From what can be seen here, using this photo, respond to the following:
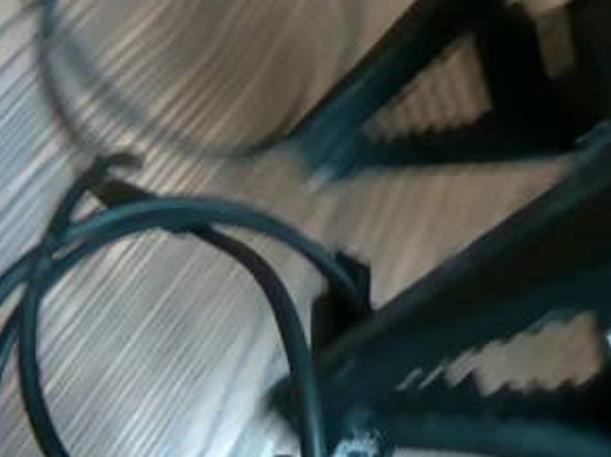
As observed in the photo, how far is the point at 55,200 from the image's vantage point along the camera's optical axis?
22.2 cm

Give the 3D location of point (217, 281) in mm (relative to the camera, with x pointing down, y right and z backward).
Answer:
(20, -32, -248)

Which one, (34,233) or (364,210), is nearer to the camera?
(34,233)

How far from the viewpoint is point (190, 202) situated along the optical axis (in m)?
0.245

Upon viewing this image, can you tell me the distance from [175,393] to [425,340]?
147 mm

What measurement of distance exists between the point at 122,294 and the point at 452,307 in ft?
0.491

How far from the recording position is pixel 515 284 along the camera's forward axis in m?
0.102

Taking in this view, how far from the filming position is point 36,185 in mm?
220

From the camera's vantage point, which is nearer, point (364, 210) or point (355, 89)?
point (355, 89)

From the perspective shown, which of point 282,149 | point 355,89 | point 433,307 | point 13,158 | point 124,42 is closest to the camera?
point 433,307

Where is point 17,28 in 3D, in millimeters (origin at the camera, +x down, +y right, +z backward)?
(-63, -91, -220)

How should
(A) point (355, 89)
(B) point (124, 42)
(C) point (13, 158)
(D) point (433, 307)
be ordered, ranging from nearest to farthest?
(D) point (433, 307), (A) point (355, 89), (C) point (13, 158), (B) point (124, 42)

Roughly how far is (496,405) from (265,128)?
0.163m

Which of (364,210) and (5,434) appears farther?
(364,210)

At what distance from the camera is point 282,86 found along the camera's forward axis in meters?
0.268

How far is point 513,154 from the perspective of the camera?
205 mm

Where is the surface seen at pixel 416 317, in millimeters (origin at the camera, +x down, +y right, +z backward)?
(15, 18, -112)

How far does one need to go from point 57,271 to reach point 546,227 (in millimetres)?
167

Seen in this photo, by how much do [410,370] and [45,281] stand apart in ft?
0.473

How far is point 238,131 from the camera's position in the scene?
10.13 inches

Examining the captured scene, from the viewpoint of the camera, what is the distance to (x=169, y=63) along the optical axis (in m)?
0.245

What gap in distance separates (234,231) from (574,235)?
0.555ft

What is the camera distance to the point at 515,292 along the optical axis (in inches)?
3.99
